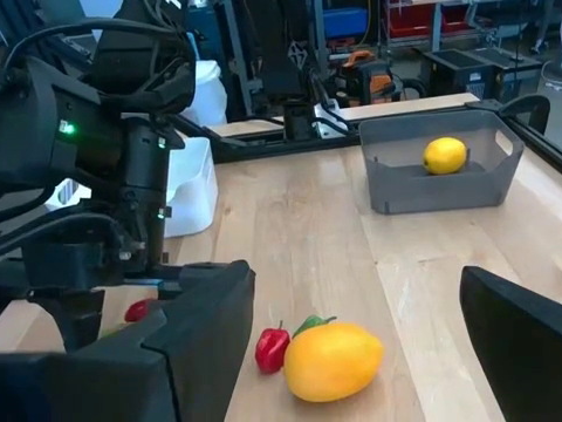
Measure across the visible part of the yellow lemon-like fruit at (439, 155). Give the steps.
Actual size ≈ 5.9 cm
Edges: (424, 155), (466, 155)
Apparent size = 466 - 424 = 42 px
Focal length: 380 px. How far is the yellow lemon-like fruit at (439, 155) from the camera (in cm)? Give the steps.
Distance = focal length · actual size / apparent size = 380 · 5.9 / 42 = 53.4 cm
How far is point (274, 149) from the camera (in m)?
0.67
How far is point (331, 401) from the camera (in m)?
0.30
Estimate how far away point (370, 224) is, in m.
0.49
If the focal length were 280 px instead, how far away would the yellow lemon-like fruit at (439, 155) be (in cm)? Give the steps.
Distance = focal length · actual size / apparent size = 280 · 5.9 / 42 = 39.3 cm
